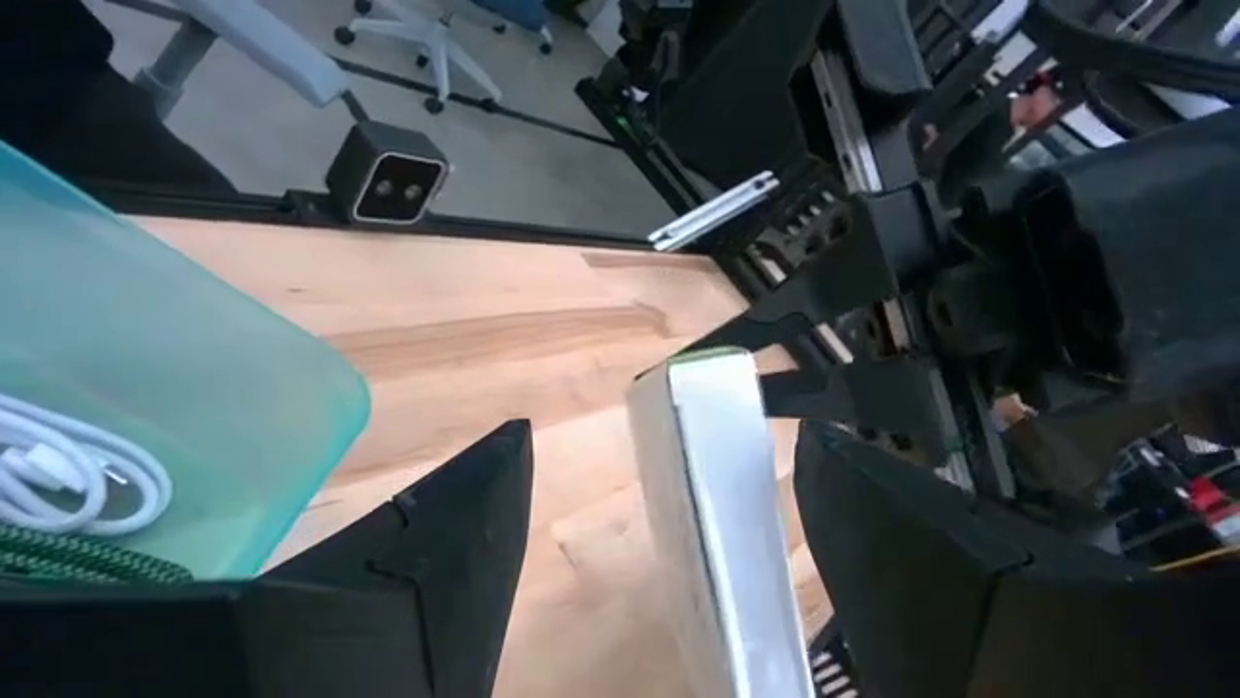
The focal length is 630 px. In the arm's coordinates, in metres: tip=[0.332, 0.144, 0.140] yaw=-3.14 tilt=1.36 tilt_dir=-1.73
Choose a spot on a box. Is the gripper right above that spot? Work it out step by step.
Box: at (727, 514)
Spot straight below the gripper: (678, 450)
Offset right in the image ~ 0.014 m
Offset up in the image ~ -0.005 m
Image right, in the arm's axes = (cos(yaw), sin(yaw)) = (cos(-3.14), sin(-3.14)) = (-1.000, -0.002)
Image up, in the arm's axes = (-sin(yaw), cos(yaw)) = (0.002, -1.000)
Move = offset right * image right + offset up * image up = 0.014 * (-1.000, -0.002) + (-0.005) * (0.002, -1.000) = (-0.014, 0.005) m
Goal = tip + move = (0.332, 0.144) + (-0.014, 0.005) = (0.318, 0.149) m
Length of the move = sqrt((-0.014)**2 + 0.005**2) = 0.015 m
Lined up (within 0.02 m)? 0.015 < 0.02, so yes
